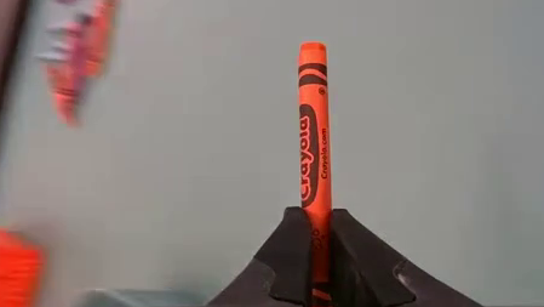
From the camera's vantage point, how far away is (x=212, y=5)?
0.31 metres

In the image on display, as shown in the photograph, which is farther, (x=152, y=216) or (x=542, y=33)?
(x=152, y=216)

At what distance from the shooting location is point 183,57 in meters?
0.31

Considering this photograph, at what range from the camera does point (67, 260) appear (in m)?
0.34

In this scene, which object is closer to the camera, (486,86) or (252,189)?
(486,86)

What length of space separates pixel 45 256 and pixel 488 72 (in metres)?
0.38

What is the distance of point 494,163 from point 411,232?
5.5cm

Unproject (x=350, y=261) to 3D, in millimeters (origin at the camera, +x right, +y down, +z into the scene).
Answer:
(15, 21, 75)

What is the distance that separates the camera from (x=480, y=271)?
7.47 inches

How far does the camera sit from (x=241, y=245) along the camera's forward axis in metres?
0.26

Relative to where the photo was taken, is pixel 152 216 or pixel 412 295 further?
pixel 152 216

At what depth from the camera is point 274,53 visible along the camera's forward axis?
10.77 inches

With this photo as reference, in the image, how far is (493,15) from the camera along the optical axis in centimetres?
20.9

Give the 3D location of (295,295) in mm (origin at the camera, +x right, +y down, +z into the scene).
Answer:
(4, 22, 61)

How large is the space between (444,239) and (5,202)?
1.332ft

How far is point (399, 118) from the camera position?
0.22 metres

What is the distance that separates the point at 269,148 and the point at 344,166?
54 millimetres

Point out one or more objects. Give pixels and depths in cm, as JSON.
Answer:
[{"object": "orange crayon", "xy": [311, 158], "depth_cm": 10.1}]
